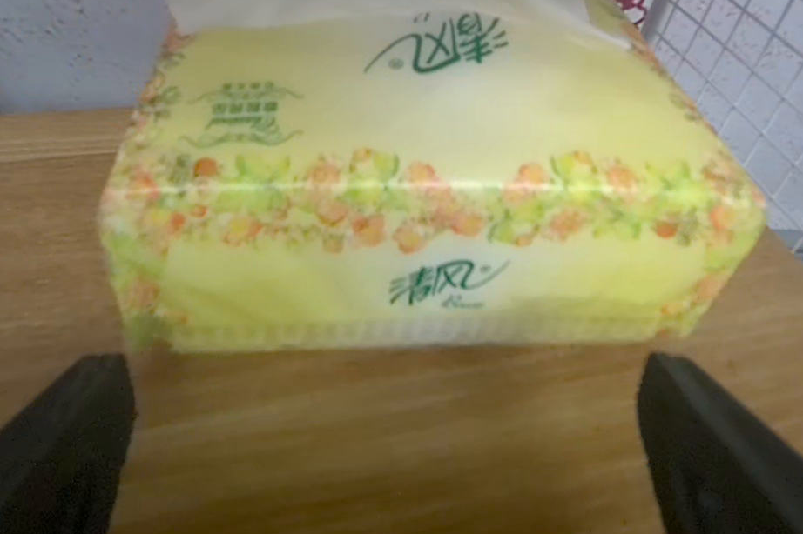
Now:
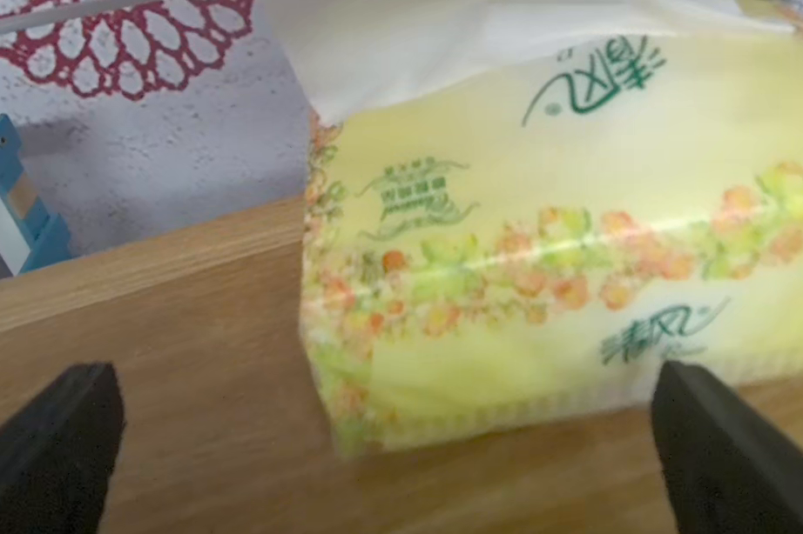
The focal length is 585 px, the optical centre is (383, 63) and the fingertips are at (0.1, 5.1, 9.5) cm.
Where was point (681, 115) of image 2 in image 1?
[506, 93]
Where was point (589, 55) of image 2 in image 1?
[442, 23]
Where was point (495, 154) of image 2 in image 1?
[331, 92]
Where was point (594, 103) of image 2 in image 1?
[433, 65]
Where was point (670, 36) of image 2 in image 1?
[518, 24]
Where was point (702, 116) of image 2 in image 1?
[524, 98]
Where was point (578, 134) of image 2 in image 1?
[411, 90]
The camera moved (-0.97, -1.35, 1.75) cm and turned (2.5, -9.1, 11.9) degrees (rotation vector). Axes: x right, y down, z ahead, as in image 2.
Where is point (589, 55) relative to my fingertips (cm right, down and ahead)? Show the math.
In image 1: (442, 23)
Lens distortion: small
Corrected for the turn = (442, 23) rotated by (-2.5, 9.1, -11.9) degrees = (530, 26)
Disparity in x = 530 − 589 = -59 px
Pixels from centre = 530 − 383 = 147 px
Depth = (focal length × move right − pixels from centre × move ahead) / disparity = (585 × (-0.97) − 147 × 1.75) / (-59) = (-567.45 − 257.25) / (-59) = -824.7 / (-59) = 14.0 cm
Right of the camera = (x − centre x) × depth / focal length = (589 − 383) × 14.0 / 585 = 4.9 cm
Down from the camera = (y − centre y) × depth / focal length = (55 − 63) × 14.0 / 585 = -0.2 cm
From the fingertips = (right, down, depth) − fingertips = (4.9, -0.2, 14.0) − (0.1, 5.1, 9.5) = (4.8, -5.3, 4.5) cm
If I closed now, would that point be between the fingertips? no
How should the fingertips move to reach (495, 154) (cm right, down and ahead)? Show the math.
In image 1: (331, 92)
Lens distortion: small, but non-square pixels can throw off triangulation
Depth by eye ≈ 12.4 cm
Right of the camera = (x − centre x) × depth / focal length = (495 − 383) × 12.4 / 585 = 2.4 cm
Down from the camera = (y − centre y) × depth / focal length = (154 − 63) × 12.4 / 585 = 1.9 cm
From the fingertips = (right, down, depth) − fingertips = (2.4, 1.9, 12.4) − (0.1, 5.1, 9.5) = (2.3, -3.2, 2.9) cm
If I closed now, would that point be between the fingertips? no
